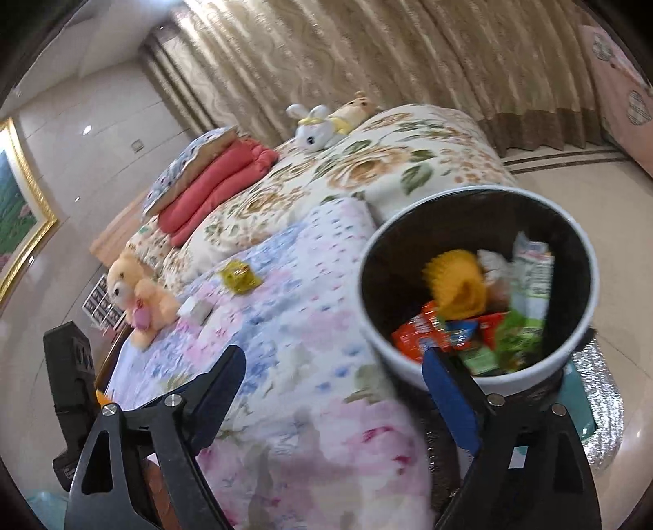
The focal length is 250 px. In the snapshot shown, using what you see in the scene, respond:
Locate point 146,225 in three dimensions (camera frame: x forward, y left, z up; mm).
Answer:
(1118, 1050, 307)

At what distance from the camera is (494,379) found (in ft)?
0.332

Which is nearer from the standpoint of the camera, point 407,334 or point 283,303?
point 407,334

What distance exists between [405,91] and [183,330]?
1.504 meters

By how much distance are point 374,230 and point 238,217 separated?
44.6 cm

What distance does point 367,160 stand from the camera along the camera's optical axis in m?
0.457

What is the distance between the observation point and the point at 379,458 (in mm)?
130

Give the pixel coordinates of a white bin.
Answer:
[379,326]

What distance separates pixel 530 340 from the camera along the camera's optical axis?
0.152 metres

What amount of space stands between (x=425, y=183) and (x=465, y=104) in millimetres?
1145

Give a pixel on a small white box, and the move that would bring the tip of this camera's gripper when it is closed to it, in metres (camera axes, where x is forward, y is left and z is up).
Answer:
[195,309], offset (0.257, 0.236, -0.014)

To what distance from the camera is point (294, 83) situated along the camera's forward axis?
1179 millimetres

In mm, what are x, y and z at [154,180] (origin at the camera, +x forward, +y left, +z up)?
(1338, 1245, 694)

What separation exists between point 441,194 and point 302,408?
241 millimetres

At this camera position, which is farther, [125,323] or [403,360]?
[125,323]

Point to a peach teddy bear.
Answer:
(136, 297)

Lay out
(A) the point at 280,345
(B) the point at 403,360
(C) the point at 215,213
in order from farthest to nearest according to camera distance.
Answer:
(C) the point at 215,213 → (A) the point at 280,345 → (B) the point at 403,360

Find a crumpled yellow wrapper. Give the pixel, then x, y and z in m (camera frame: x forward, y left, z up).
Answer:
(239, 276), at (0.354, 0.136, 0.005)

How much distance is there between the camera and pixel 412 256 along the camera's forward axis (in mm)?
253

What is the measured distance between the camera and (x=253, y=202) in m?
0.667

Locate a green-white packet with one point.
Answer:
(530, 281)

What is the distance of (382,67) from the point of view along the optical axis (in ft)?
3.281
